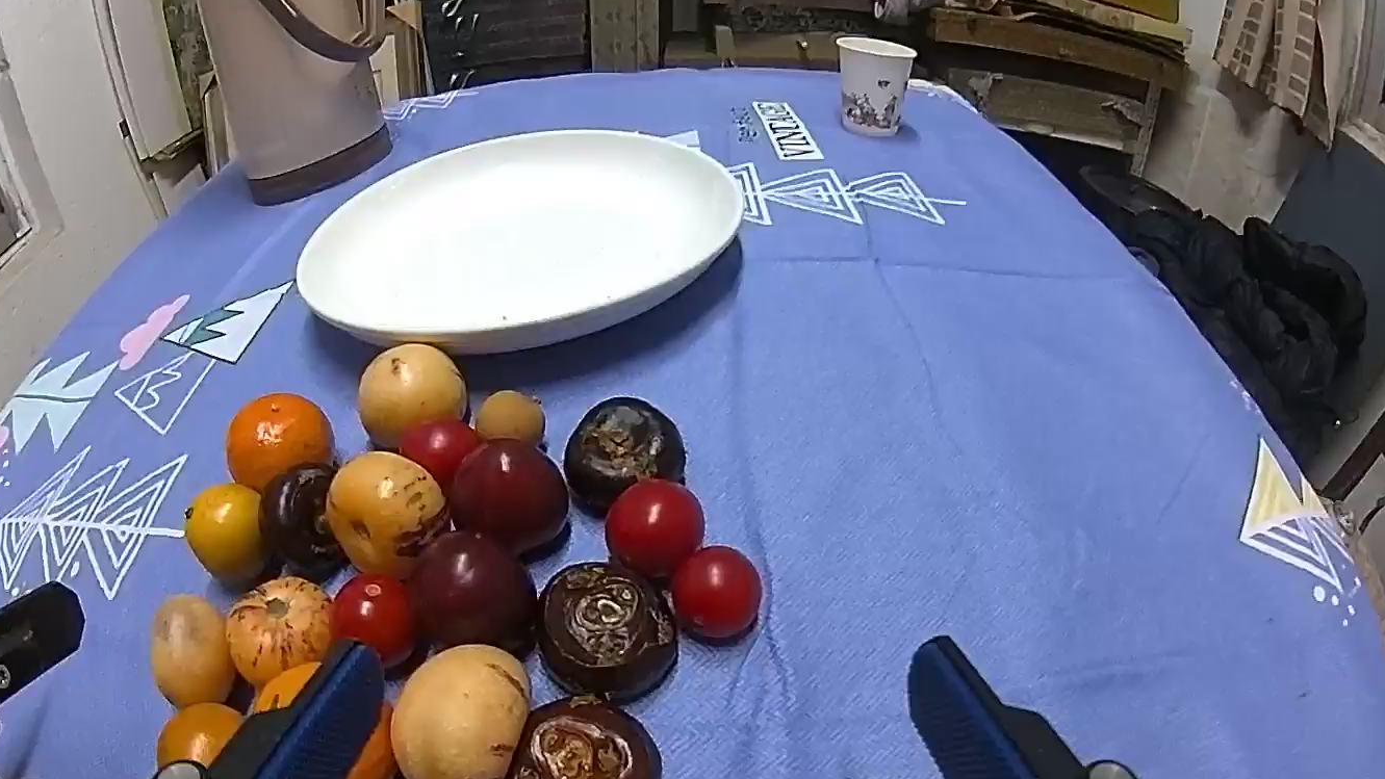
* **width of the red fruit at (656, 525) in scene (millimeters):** 31
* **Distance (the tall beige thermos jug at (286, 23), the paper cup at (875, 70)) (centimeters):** 50.3
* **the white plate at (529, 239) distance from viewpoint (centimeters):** 36.7
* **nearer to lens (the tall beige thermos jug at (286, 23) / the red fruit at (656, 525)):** red fruit
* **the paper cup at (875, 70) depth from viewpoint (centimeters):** 44.5
